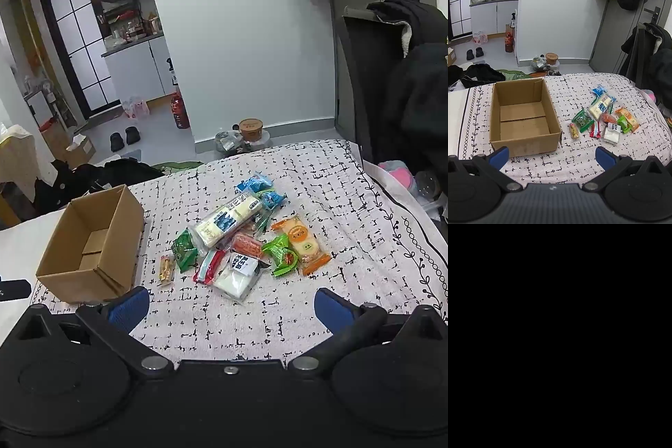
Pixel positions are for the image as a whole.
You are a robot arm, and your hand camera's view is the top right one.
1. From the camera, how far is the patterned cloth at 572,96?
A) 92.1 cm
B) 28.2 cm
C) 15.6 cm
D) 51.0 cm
D
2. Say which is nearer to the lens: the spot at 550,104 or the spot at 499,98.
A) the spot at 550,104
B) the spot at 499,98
A
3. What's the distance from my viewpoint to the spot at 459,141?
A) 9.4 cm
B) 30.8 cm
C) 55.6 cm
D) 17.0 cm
B
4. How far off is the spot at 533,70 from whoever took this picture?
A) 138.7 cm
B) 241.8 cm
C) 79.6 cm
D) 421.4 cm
A
